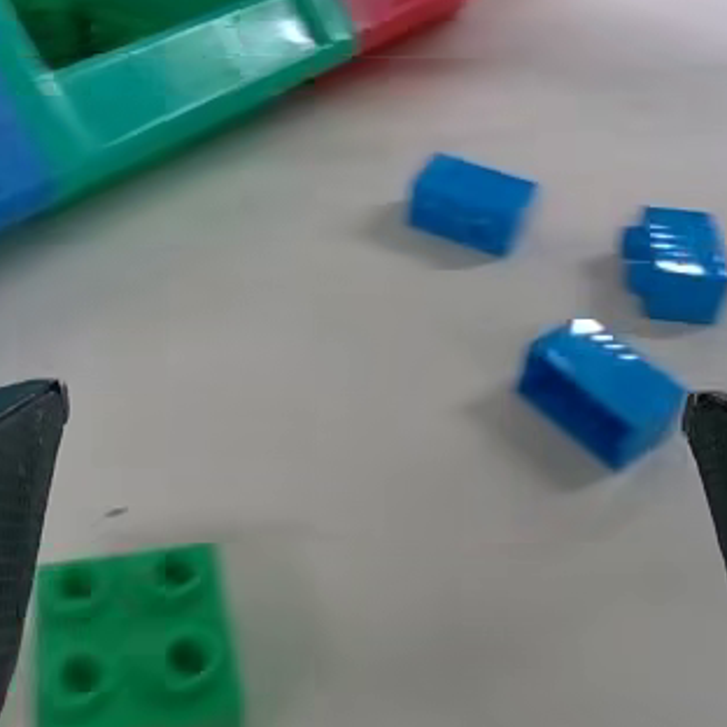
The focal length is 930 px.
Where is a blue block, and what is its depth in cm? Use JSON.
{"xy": [586, 378], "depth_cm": 20.3}
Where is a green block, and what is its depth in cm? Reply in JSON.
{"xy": [136, 648], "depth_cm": 14.2}
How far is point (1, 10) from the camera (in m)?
0.217
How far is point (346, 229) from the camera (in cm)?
25.8
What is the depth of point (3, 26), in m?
0.217
